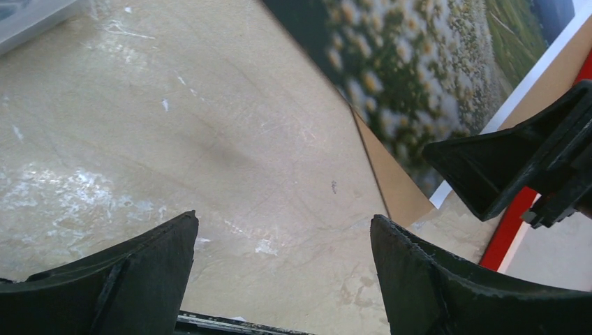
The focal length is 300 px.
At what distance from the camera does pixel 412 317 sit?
9.4cm

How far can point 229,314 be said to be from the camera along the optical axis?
0.253 m

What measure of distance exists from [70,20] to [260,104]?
122mm

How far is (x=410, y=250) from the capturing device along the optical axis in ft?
0.317

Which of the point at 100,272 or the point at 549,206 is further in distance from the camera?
the point at 549,206

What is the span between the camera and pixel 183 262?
0.127 metres

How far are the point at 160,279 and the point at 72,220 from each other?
13.5 centimetres

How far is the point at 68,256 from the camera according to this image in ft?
0.651

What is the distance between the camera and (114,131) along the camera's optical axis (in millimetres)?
192

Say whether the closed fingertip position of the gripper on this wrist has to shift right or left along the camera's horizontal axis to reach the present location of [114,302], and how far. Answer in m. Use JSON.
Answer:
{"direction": "left", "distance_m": 0.042}

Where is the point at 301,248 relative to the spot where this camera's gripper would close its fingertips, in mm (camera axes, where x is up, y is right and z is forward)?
(-45, 9, 117)

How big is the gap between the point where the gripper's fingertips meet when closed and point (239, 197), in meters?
0.094

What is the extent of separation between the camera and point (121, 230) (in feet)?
0.680

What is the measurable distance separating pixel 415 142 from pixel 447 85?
6.1 centimetres

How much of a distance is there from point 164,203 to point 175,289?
0.359 ft

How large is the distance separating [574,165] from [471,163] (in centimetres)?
5.7

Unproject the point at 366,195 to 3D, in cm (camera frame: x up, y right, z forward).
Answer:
(-2.3, 6.1, 27.8)

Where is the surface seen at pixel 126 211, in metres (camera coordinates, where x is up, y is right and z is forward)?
(-0.028, -0.121, 0.205)

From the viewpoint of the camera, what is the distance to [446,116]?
11.32 inches

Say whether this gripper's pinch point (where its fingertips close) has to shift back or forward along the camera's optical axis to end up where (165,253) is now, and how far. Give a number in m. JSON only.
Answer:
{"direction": "back", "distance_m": 0.039}

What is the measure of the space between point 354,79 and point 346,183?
3.50 inches

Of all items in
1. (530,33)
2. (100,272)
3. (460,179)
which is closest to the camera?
(100,272)

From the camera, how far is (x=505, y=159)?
0.201m

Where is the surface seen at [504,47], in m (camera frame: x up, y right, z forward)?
(0.122, 0.204, 0.296)

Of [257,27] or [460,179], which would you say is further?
[460,179]

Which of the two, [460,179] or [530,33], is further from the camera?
[530,33]

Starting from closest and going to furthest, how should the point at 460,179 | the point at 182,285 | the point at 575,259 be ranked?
1. the point at 182,285
2. the point at 460,179
3. the point at 575,259
